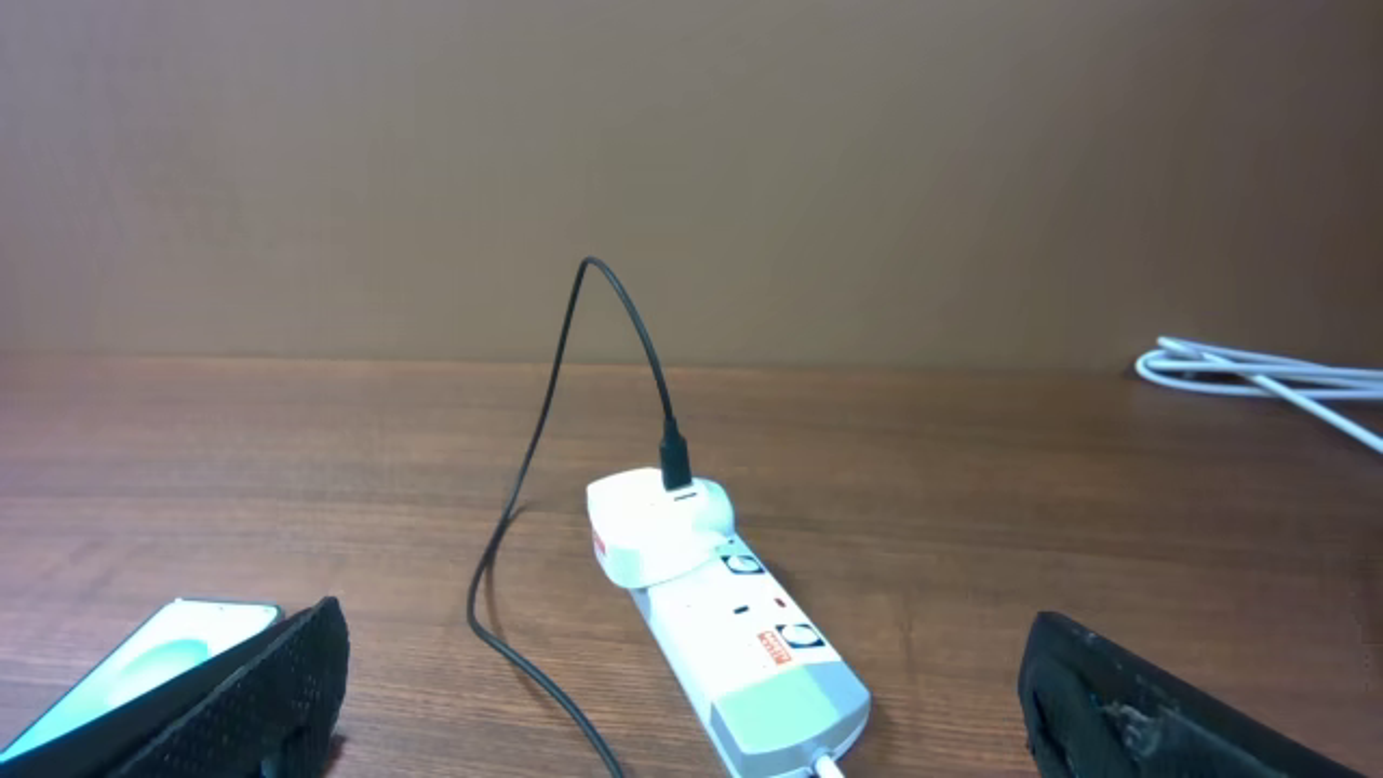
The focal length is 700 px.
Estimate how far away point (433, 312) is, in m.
0.66
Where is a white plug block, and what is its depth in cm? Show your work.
Position in the image: (660, 528)
Opposite edges: (592, 540), (731, 505)
Size in pixels = √((731 − 592)² + (540 − 505)²) = 143 px
True size ≈ 7.1 cm
Depth = focal length × true size ÷ size in pixels = 700 × 7.1 ÷ 143 = 34.8 cm
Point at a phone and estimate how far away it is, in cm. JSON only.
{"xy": [195, 627], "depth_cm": 34.7}
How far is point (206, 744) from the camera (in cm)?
6.8
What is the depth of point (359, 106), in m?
0.58
